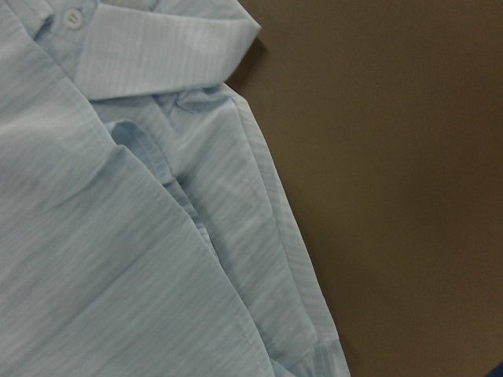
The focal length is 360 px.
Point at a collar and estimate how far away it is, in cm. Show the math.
Position in the image: (170, 47)
Edge pixels: (82, 49), (247, 49)
Span in the image = 247 - 82 = 165 px
True span ~ 10.4 cm
Depth = focal length * true span / span in the image = 360 * 10.4 / 165 = 22.7 cm
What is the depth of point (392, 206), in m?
0.20
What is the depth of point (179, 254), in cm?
20.6
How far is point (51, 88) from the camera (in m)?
0.23
